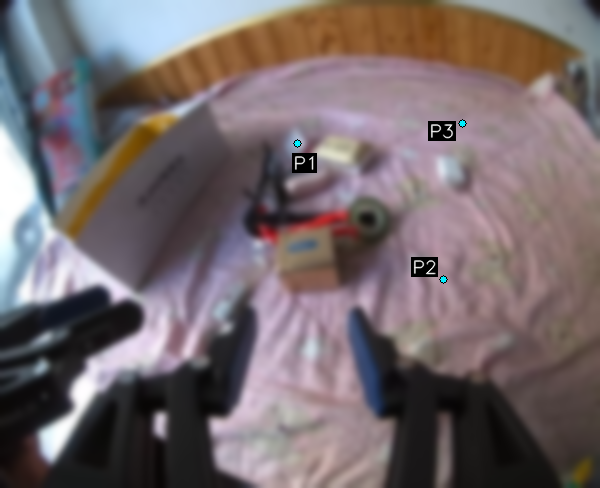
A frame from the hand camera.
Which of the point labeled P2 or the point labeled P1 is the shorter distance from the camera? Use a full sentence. Between the point labeled P2 and the point labeled P1, the one closer to the camera is the point labeled P2.
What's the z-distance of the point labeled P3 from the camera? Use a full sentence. The distance from the camera to the point labeled P3 is 369 millimetres.
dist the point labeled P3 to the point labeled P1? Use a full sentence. The actual distance between the point labeled P3 and the point labeled P1 is close to 319 millimetres.
